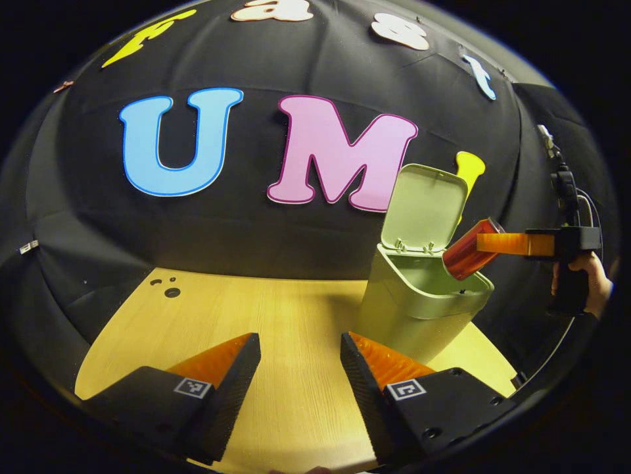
Guess how far the point at 360,321 is from the lens.
[a] 448 mm [b] 3110 mm [c] 1630 mm [d] 854 mm

a

Compared with the point at 454,211, is the point at 288,204 closer to the camera?
[a] No [b] Yes

a

If you measured from the camera, how much farther would the point at 284,172 be than the point at 359,347?
[a] 1057 mm [b] 604 mm [c] 1848 mm [d] 346 mm

d

Estimate how far the point at 359,347 lies from the point at 351,149 in the physical scene.
[a] 1434 mm [b] 830 mm [c] 480 mm [d] 2477 mm

c

Tell me how far into the scene the point at 314,90 sits, measured from the camera.
[a] 377 mm [b] 244 mm

a

How much distance lies between the point at 360,321 and the point at 284,172, point to point?
[a] 295 mm [b] 433 mm

b

If I drew a straight line from the point at 454,211 to the point at 288,204, how long would it be?
[a] 401 mm [b] 632 mm

a

